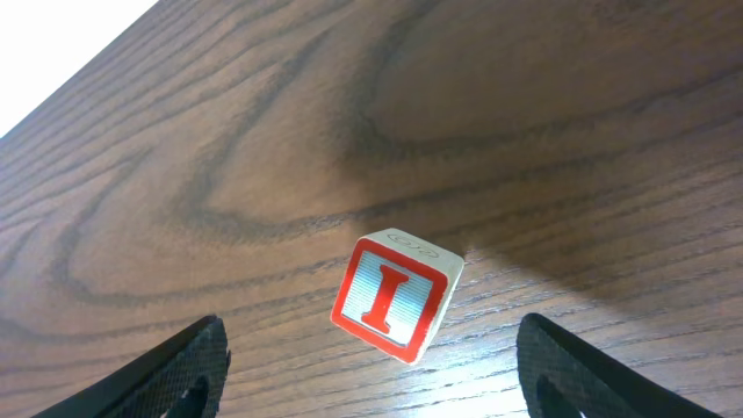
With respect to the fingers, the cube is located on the right.
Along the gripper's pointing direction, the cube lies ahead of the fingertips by nineteen millimetres.
